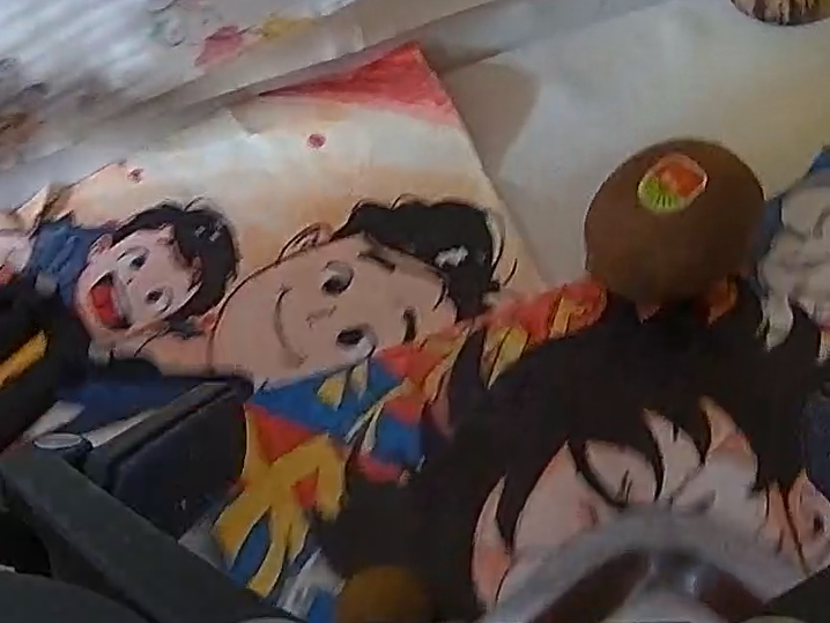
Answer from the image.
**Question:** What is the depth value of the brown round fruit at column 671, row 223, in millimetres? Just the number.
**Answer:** 271

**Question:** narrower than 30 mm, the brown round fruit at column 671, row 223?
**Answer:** No

